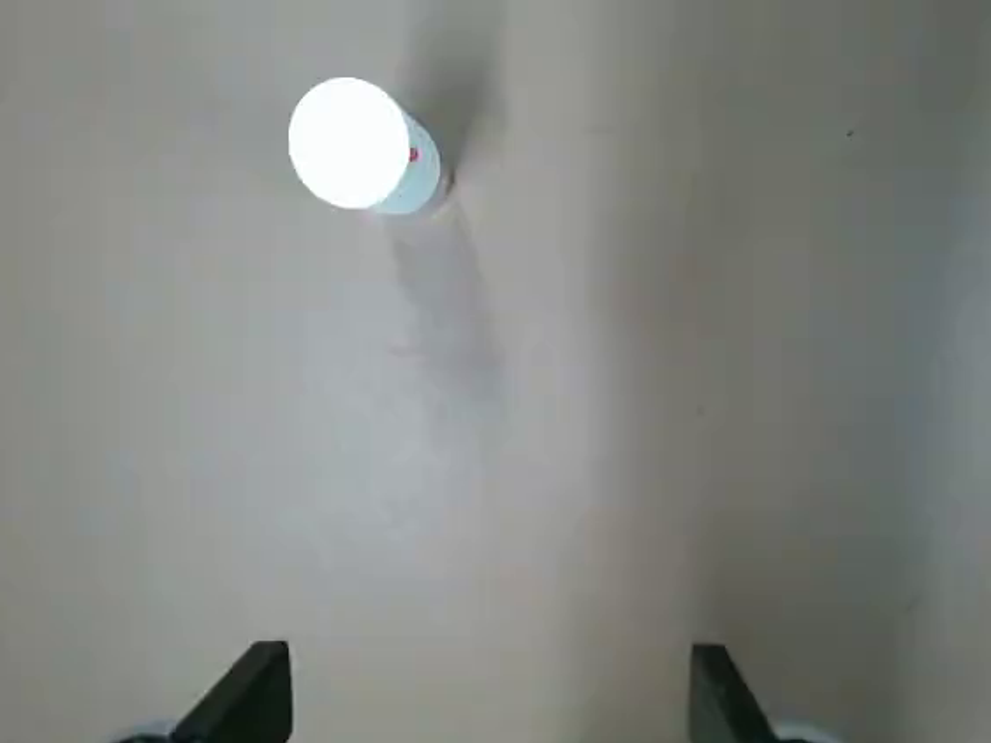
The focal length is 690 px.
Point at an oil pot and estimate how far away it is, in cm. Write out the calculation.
Pixel: (354, 145)
Edge pixels: (318, 198), (403, 109)
Apparent size = √((403 - 318)² + (198 - 109)²) = 123 px
True size ≈ 6.0 cm
Depth = focal length × true size / apparent size = 690 × 6.0 / 123 = 33.7 cm
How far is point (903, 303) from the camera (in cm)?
52.5
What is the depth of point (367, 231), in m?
0.511
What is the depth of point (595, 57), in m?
0.478
